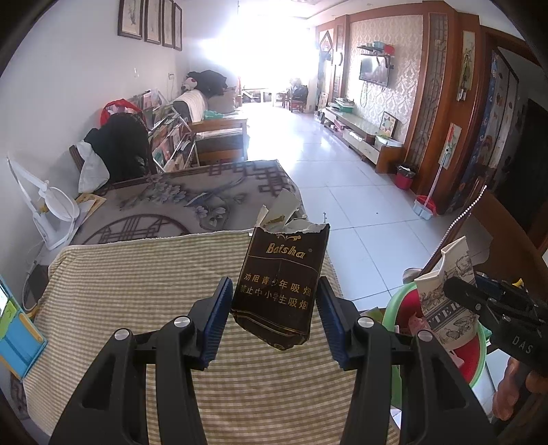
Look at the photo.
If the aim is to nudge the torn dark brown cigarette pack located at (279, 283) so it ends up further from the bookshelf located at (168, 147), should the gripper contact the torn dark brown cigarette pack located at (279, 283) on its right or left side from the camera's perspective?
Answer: left
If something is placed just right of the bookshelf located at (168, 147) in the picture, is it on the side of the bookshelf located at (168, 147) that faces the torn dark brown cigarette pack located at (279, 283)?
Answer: yes
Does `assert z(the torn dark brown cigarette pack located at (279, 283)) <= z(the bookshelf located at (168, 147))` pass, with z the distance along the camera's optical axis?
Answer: yes
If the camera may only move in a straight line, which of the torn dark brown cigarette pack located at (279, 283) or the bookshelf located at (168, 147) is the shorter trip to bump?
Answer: the torn dark brown cigarette pack
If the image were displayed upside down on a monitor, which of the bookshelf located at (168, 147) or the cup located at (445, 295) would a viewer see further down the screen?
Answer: the bookshelf
